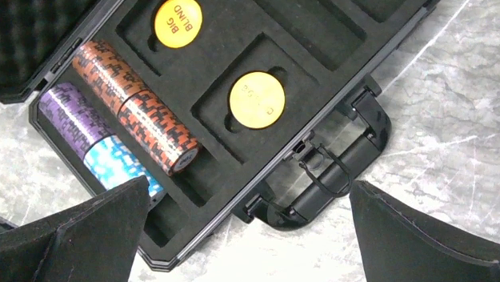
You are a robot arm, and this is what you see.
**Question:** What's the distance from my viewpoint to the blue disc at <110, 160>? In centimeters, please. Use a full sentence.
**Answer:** The camera sees the blue disc at <110, 160> at a depth of 29.4 cm.

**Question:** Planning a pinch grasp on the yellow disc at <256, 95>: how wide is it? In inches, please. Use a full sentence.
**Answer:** The estimated width of the yellow disc at <256, 95> is 1.9 in.

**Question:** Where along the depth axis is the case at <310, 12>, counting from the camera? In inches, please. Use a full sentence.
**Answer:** The z-distance from the camera to the case at <310, 12> is 11.8 in.

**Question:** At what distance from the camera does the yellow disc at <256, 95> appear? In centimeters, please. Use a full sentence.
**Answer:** The camera sees the yellow disc at <256, 95> at a depth of 29.8 cm.

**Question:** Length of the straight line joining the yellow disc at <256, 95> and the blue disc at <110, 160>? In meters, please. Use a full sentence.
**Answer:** As the crow flies, the yellow disc at <256, 95> to the blue disc at <110, 160> is 0.136 m.

